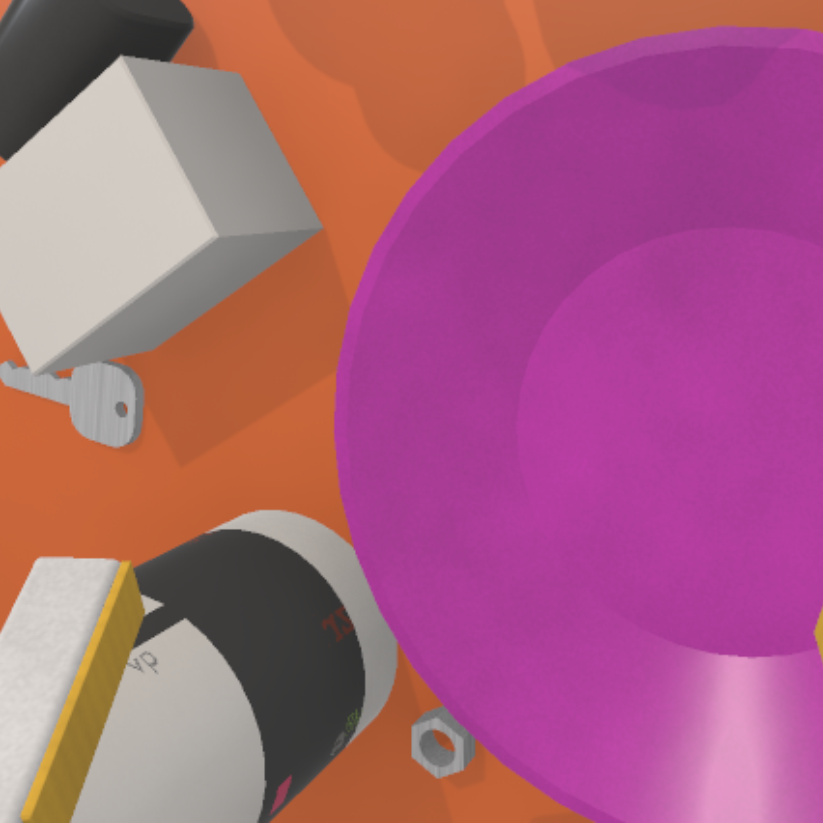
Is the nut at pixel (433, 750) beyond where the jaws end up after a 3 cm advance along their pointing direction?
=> Yes.
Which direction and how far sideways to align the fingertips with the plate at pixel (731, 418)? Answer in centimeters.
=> 4.6 to the right
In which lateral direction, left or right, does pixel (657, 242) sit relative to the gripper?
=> right
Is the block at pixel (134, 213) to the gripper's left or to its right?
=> left
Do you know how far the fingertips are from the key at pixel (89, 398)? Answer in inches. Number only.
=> 6.2
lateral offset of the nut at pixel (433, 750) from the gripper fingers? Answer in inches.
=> 0.4 to the left
